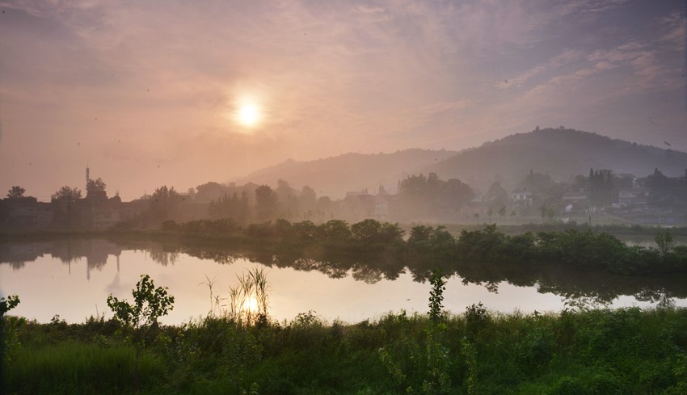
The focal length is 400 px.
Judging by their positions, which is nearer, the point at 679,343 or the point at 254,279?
the point at 679,343

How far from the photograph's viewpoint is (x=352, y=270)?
2119cm

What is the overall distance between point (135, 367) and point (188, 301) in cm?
808

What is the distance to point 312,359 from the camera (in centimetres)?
661

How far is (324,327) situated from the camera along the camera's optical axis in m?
8.41

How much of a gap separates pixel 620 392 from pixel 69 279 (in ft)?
68.8

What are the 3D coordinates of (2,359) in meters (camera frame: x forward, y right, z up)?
(4.75, -4.00, -1.91)

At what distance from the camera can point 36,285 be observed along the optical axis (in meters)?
17.3

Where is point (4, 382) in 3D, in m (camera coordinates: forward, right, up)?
(5.16, -4.32, -2.36)

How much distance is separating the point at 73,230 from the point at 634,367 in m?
48.7

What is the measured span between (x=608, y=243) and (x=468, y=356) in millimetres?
16607

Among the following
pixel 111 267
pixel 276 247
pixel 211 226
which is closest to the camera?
pixel 111 267

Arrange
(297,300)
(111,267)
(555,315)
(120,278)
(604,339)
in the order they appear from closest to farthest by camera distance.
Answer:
(604,339) → (555,315) → (297,300) → (120,278) → (111,267)

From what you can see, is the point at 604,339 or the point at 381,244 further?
the point at 381,244

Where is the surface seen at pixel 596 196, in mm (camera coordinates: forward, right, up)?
(67250, 41952, 134)

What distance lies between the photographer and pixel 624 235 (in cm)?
3550

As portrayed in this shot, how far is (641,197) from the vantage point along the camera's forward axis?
71.0m

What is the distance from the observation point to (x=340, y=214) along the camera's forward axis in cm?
7638

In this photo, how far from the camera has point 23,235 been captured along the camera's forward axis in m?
38.1

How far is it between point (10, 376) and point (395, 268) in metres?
17.4

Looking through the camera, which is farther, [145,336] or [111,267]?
[111,267]

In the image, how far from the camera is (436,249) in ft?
77.6

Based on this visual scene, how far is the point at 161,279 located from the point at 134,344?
12490 mm
